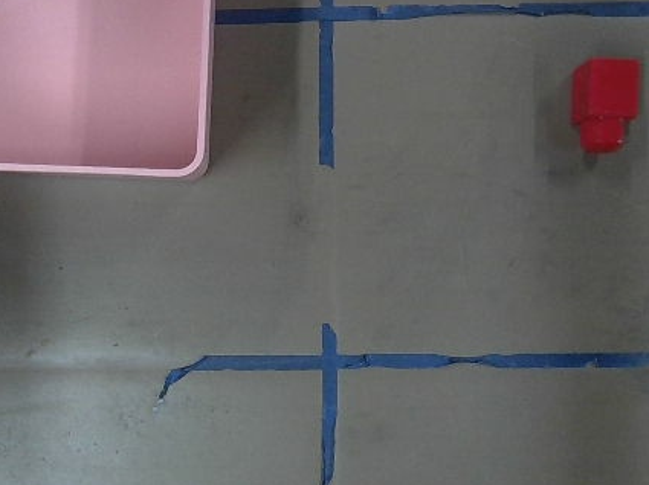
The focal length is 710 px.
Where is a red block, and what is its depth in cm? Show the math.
Position in the image: (607, 81)
Edges: (603, 151), (607, 58)
Size in the image = √((607 − 603)² + (151 − 58)²) = 93 px
True size ≈ 5.9 cm
Distance from the camera = focal length × true size ÷ size in the image = 710 × 5.9 ÷ 93 = 45.0 cm
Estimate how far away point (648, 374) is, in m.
0.482
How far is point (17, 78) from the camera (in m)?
0.492
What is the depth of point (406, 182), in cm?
48.6
